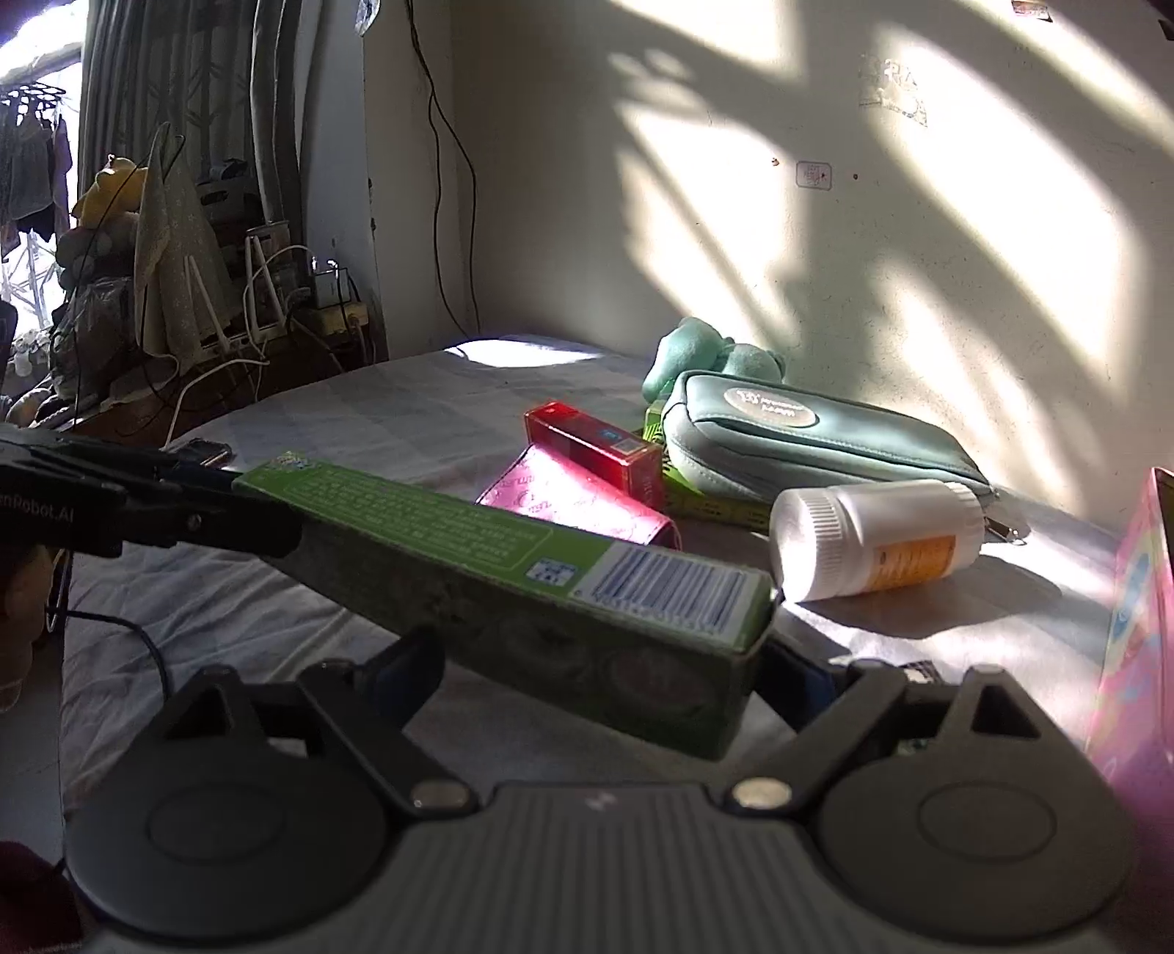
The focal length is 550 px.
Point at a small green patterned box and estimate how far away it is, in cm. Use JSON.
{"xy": [646, 641], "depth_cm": 10.4}
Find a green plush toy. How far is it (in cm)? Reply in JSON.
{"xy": [695, 346], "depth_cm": 42.7}
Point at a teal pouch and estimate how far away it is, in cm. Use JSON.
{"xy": [735, 439], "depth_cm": 26.7}
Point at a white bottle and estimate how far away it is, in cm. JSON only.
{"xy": [858, 538], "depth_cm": 21.3}
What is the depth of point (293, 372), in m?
0.691
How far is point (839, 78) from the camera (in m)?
0.311
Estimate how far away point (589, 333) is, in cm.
66.2
